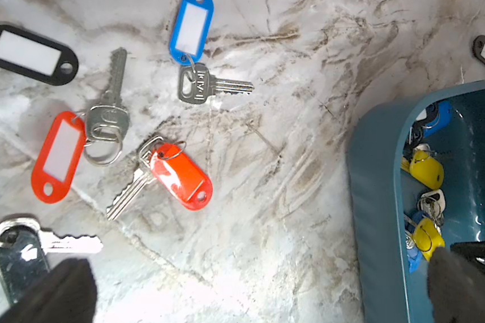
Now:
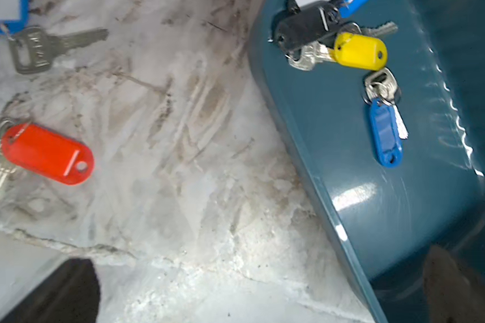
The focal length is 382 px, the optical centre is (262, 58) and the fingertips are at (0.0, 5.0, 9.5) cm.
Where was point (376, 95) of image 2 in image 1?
[428, 210]
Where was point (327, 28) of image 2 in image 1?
[411, 142]
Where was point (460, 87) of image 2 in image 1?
out of view
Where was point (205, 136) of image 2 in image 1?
[297, 201]
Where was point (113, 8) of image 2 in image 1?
[261, 69]
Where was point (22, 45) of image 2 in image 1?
[189, 77]
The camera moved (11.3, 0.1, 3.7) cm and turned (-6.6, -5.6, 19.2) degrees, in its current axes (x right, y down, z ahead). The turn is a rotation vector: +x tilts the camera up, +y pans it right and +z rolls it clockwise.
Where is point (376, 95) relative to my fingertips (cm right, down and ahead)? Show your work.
In image 1: (428, 210)
Lens distortion: small
Corrected for the turn = (428, 210) rotated by (6.6, 5.6, -19.2) degrees = (503, 99)
Disparity in x = 503 - 376 = 127 px
Pixels from centre = 503 - 262 = 241 px
Depth = (focal length × move right - pixels from centre × move ahead) / disparity = (382 × 11.3 - 241 × 3.7) / 127 = (4316.6 - 891.7) / 127 = 3424.9 / 127 = 27.0 cm
Right of the camera ≈ 8.1 cm
Down from the camera ≈ 2.4 cm
From the fingertips = (right, down, depth) - fingertips = (8.1, 2.4, 27.0) - (0.0, 5.0, 9.5) = (8.1, -2.6, 17.5) cm
Between the fingers? no
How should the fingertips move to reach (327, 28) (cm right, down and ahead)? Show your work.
In image 1: (411, 142)
Lens distortion: small
Corrected for the turn = (411, 142) rotated by (6.6, 5.6, -19.2) degrees = (466, 39)
Disparity in x = 466 - 327 = 139 px
Pixels from centre = 466 - 262 = 204 px
Depth = (focal length × move right - pixels from centre × move ahead) / disparity = (382 × 11.3 - 204 × 3.7) / 139 = (4316.6 - 754.8) / 139 = 3561.8 / 139 = 25.6 cm
Right of the camera = (x - centre x) × depth / focal length = (327 - 262) × 25.6 / 382 = 4.4 cm
Down from the camera = (y - centre y) × depth / focal length = (28 - 58) × 25.6 / 382 = -2.0 cm
From the fingertips = (right, down, depth) - fingertips = (4.4, -2.0, 25.6) - (0.0, 5.0, 9.5) = (4.4, -7.0, 16.1) cm
Between the fingers? no
